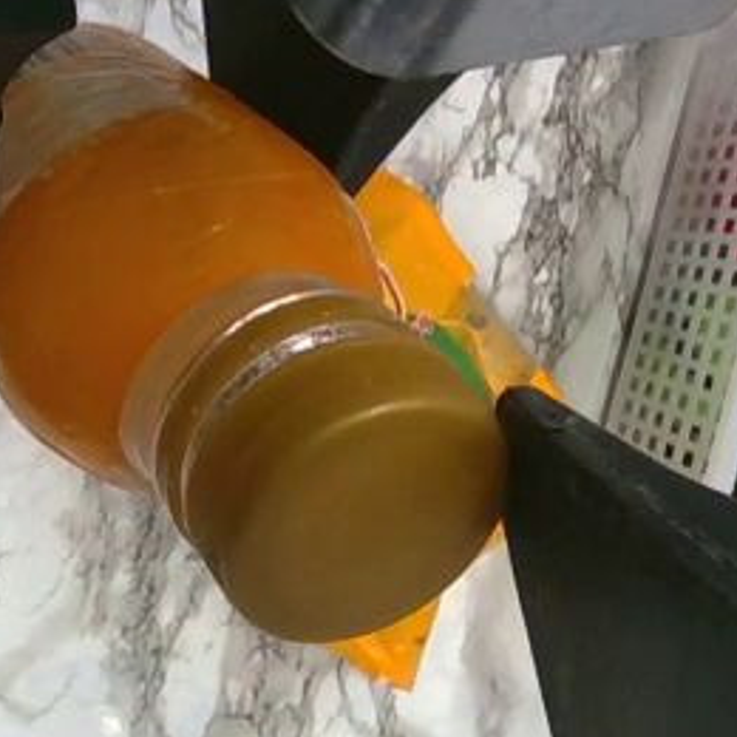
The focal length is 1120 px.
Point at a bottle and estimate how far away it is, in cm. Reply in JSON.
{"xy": [185, 327], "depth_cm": 14.5}
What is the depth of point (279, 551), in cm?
12.9
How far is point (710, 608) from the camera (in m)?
0.081
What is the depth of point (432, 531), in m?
0.138
